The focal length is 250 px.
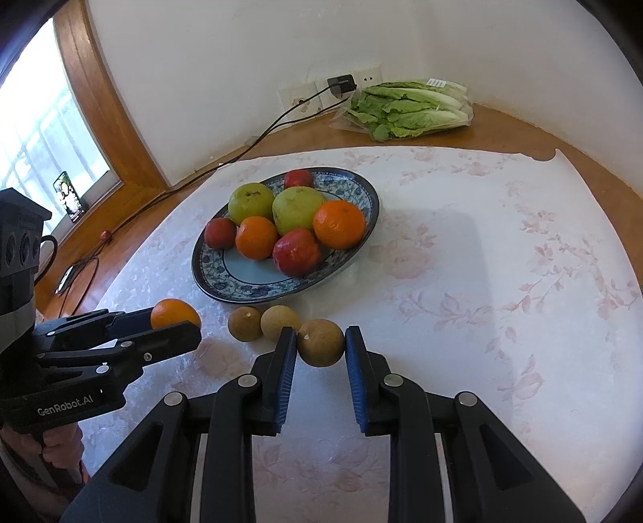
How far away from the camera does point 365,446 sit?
100 mm

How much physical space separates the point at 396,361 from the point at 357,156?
26.8cm

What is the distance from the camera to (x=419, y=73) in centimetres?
49.0

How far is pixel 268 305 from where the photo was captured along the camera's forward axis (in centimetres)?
16.9

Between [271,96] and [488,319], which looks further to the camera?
[271,96]

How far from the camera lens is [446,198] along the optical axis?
7.83 inches

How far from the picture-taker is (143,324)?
141 mm

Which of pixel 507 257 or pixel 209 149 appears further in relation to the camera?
pixel 209 149

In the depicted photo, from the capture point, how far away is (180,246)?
0.269 meters

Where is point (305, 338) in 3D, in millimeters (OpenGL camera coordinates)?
(-8, -31, -115)

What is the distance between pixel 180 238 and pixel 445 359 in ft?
1.033

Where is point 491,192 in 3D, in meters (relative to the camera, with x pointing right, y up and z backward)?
(0.162, 0.077, -0.189)

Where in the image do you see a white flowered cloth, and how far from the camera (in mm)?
[502,261], 142 mm

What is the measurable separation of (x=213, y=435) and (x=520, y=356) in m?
0.150

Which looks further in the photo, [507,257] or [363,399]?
[507,257]

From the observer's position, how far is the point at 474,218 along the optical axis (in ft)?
0.574

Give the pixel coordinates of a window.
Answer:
(36,132)

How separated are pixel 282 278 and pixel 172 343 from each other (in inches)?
3.61

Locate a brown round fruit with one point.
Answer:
[320,342]

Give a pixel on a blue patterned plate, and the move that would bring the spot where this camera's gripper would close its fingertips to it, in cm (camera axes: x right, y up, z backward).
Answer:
(245, 287), offset (-6.0, 2.4, -5.4)

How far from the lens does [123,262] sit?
0.315m
